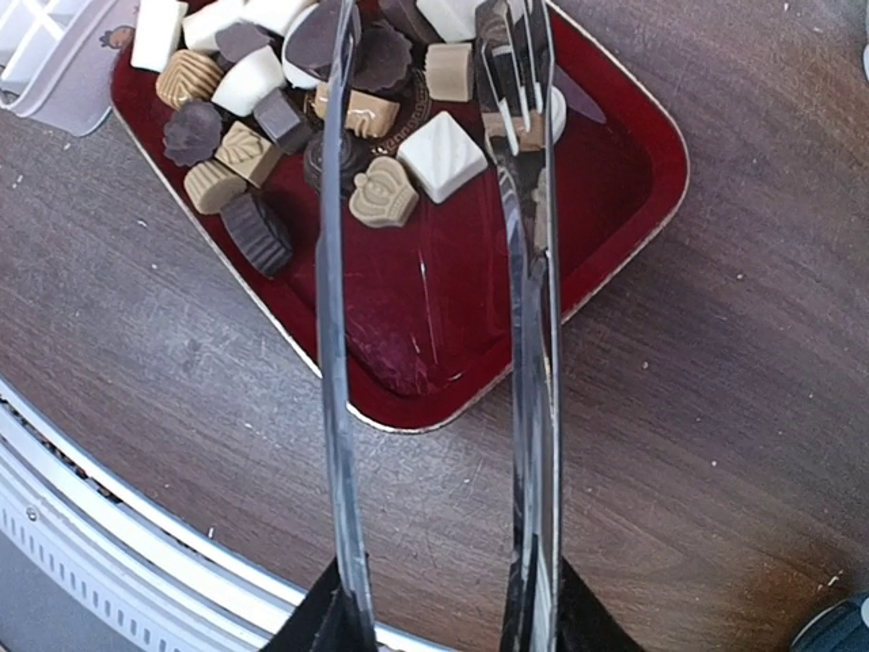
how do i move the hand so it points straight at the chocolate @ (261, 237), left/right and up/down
Left 6.8 centimeters; up 5.2 centimeters.
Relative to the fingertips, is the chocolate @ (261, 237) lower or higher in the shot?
Higher.
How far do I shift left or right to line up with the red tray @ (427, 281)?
Left 0.8 centimeters.
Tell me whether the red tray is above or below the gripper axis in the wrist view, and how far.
Up 2.9 centimeters.
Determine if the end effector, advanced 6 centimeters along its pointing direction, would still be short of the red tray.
Yes.
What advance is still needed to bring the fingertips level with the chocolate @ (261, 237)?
9.6 centimeters.
